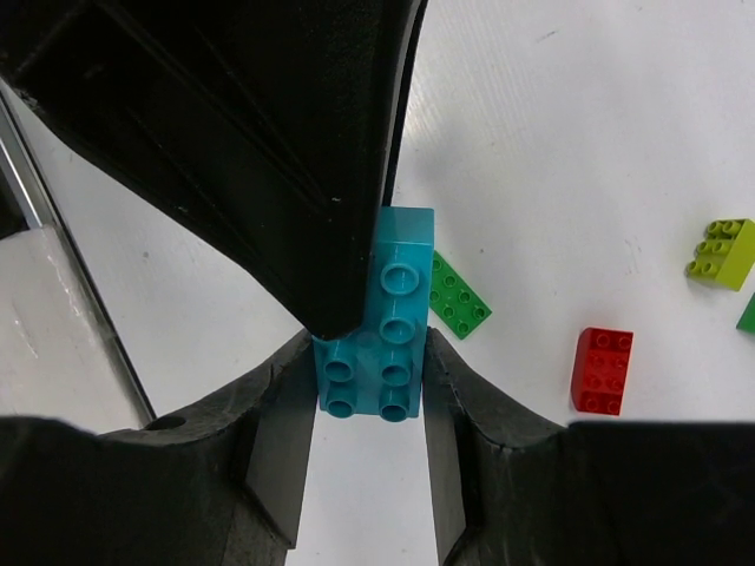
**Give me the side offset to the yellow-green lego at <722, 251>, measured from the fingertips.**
9.4 inches right

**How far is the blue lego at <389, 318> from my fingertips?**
1.0 inches

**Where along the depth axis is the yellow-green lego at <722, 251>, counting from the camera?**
12.6 inches

